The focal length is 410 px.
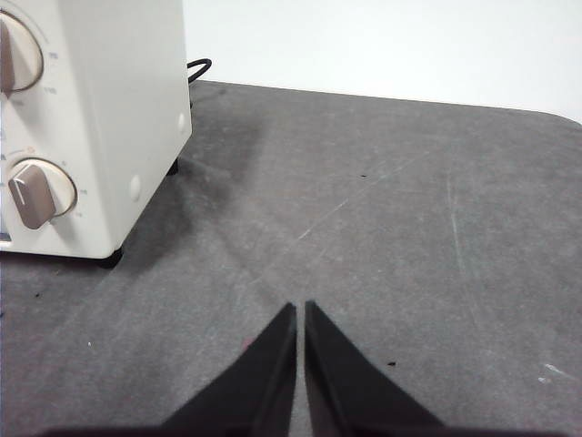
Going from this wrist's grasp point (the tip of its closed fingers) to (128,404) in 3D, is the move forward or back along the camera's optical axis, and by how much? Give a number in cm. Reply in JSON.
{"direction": "forward", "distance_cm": 9.1}

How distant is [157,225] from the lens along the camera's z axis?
34.2cm

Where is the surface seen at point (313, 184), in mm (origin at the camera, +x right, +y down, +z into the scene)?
(16, -34, 423)

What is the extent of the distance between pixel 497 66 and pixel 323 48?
0.270m

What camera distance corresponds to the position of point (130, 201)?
278 millimetres

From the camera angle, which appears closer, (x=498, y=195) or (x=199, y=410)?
(x=199, y=410)

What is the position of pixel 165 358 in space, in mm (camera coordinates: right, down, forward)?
(-77, 82, 239)

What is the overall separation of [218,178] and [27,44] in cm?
23.4

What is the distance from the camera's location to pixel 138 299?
0.273 m

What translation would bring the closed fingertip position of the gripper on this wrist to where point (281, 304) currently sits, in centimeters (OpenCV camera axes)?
(-1.3, 3.0, 15.8)

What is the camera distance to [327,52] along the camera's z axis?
0.639 meters

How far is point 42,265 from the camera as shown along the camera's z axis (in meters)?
0.292

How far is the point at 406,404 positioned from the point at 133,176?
0.251 metres

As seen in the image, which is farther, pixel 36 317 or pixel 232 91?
pixel 232 91

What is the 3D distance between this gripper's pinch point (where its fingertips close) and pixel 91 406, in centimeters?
15.4

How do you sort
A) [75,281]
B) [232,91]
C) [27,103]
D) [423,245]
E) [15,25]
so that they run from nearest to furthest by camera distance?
[15,25]
[27,103]
[75,281]
[423,245]
[232,91]

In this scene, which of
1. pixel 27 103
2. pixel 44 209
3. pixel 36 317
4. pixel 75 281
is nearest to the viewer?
pixel 27 103

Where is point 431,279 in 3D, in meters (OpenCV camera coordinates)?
(0.102, 0.047, 0.314)

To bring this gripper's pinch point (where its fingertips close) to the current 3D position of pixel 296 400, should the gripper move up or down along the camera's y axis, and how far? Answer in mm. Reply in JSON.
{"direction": "down", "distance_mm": 69}

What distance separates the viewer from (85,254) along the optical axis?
262 millimetres

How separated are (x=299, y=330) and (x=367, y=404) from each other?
196mm

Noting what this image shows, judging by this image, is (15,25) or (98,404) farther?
(98,404)

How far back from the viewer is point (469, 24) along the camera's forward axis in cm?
60.1

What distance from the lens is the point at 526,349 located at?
265 mm

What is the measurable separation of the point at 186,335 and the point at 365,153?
32.2cm

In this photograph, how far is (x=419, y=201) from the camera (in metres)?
0.409

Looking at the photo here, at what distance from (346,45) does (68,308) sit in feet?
1.761
